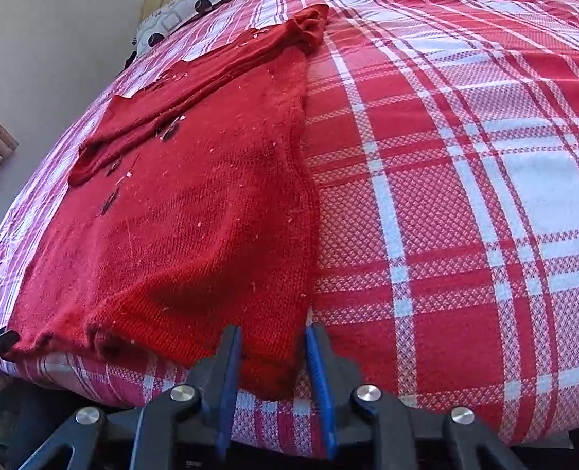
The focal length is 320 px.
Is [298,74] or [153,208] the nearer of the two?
[153,208]

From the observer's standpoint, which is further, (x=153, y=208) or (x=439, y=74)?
(x=153, y=208)

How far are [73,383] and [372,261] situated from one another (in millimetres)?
230

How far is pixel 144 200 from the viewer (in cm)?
21.7

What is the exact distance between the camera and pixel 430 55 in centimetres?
19.0

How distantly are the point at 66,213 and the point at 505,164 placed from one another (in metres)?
0.417

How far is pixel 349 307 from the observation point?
121 mm

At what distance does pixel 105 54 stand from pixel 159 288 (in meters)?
2.418

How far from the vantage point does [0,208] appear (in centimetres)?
111.5

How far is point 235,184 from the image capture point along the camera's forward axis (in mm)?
171

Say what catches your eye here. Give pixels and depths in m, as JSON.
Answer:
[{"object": "red knitted sweater", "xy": [191, 231], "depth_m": 0.170}]

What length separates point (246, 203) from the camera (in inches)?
6.15

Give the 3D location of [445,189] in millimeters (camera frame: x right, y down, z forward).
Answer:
(70, -21, 129)

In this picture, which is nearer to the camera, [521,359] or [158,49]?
[521,359]

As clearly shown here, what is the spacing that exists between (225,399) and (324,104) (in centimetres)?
18.3

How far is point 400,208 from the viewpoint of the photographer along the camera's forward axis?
13.4 centimetres

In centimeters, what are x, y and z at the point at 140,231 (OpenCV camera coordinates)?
(-10.0, -0.3, 19.5)

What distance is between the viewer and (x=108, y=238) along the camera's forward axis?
21.2cm
